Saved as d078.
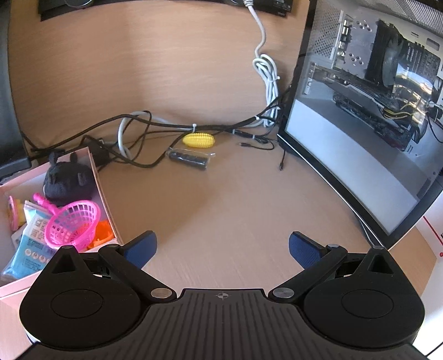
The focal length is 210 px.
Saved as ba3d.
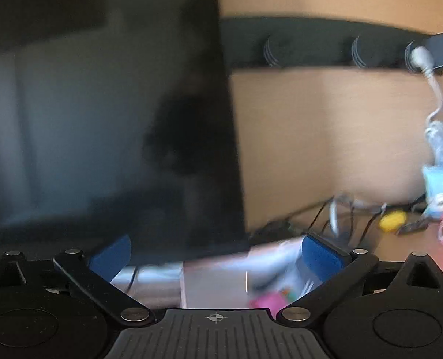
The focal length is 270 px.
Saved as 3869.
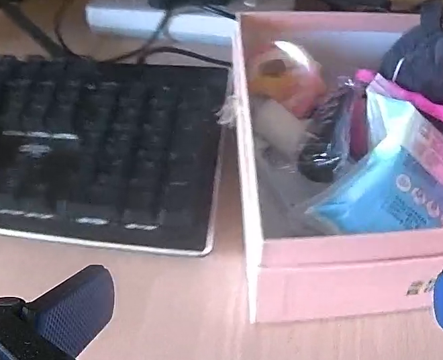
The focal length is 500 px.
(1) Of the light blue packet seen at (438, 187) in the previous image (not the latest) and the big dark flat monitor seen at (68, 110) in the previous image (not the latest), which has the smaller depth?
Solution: The big dark flat monitor
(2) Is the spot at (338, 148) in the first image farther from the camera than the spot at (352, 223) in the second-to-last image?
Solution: No
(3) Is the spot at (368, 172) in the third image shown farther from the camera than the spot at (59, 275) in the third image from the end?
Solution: Yes
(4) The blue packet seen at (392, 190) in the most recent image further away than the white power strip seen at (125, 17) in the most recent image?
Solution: No
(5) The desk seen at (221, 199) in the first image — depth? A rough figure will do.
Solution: 13 in
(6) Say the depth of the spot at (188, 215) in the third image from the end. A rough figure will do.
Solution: 12 in
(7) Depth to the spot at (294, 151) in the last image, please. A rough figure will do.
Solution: 11 in
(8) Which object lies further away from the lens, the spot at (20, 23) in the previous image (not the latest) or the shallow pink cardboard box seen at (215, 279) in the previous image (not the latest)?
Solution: The shallow pink cardboard box seen at (215, 279) in the previous image (not the latest)
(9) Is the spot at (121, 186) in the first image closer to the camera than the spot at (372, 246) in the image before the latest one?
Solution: Yes
